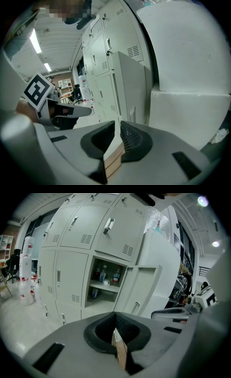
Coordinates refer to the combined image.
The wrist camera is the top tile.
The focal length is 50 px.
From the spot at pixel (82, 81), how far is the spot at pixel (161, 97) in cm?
214.5
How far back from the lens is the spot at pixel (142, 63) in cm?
27.5
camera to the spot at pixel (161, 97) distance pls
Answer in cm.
21.4
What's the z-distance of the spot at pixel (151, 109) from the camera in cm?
25.8
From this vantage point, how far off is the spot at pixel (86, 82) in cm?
186.0
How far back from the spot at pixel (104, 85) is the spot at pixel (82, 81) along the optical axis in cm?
117.6
